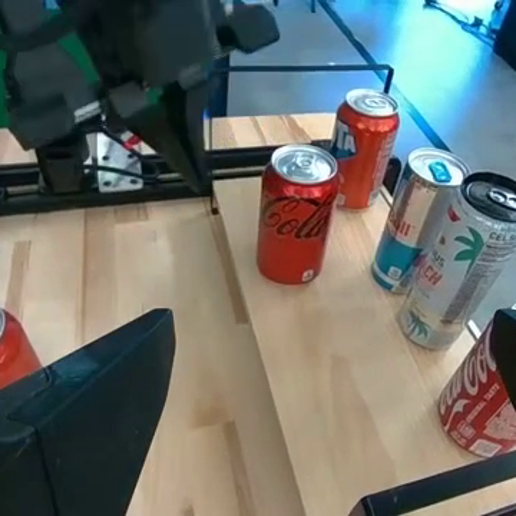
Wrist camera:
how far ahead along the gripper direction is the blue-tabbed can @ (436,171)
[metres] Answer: 0.279 metres
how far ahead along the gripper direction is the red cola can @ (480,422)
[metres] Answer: 0.162 metres
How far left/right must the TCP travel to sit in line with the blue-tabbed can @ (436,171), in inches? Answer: right 3.9 inches
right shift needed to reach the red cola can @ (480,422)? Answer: yes
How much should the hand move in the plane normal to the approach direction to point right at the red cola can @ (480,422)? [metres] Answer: right 0.113 metres, down 0.165 metres
